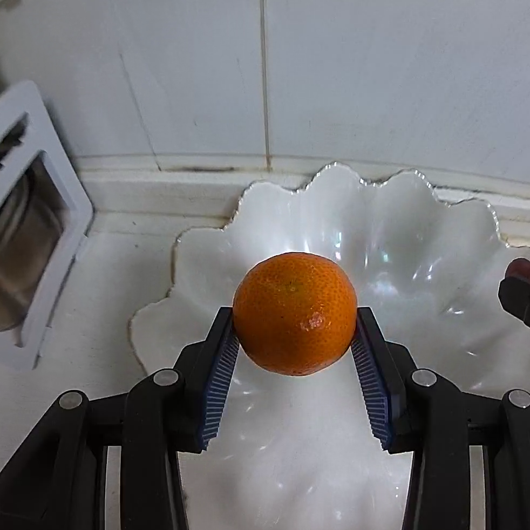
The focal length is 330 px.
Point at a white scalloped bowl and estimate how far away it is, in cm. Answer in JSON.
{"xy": [293, 483], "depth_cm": 15.8}
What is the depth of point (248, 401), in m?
0.191
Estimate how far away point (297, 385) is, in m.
0.206
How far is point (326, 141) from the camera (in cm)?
25.5
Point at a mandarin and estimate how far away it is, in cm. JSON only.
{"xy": [296, 303], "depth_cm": 9.9}
